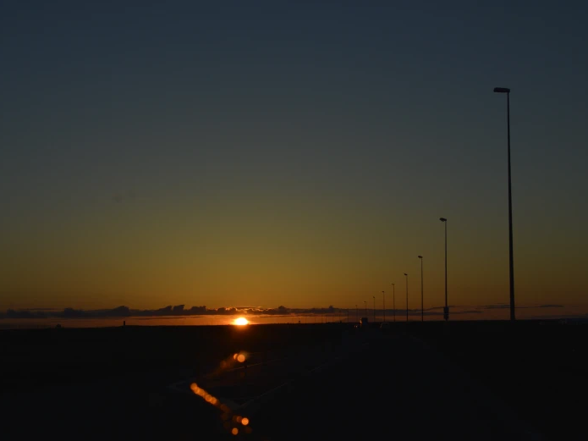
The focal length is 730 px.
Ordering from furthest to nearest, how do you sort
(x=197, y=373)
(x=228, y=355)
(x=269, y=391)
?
(x=228, y=355) → (x=197, y=373) → (x=269, y=391)

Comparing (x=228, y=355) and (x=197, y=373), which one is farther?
(x=228, y=355)

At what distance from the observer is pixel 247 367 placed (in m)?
33.7

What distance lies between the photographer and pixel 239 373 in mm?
29718

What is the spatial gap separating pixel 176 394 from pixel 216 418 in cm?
569

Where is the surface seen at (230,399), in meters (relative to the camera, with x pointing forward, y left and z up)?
(19.47, 1.69, -4.78)

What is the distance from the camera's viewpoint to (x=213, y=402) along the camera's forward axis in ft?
61.8

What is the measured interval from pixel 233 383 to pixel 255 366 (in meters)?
9.45

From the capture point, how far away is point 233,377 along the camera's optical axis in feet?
89.7

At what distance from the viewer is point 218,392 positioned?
2165cm

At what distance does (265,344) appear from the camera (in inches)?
2628

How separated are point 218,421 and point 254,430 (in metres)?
1.52

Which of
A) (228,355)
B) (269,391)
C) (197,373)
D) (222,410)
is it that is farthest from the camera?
(228,355)

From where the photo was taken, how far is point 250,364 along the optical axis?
36.6m

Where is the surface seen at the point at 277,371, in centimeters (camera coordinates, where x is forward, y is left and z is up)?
(3103, 72, -640)

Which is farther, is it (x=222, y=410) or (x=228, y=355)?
(x=228, y=355)

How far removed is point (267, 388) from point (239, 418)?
7.42 m

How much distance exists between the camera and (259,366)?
112 ft

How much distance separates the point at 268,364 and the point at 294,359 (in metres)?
4.91

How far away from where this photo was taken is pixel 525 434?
13.5m

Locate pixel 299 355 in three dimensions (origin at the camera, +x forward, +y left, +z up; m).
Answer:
(45.97, -0.32, -8.48)

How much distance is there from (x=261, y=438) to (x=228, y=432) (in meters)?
0.96
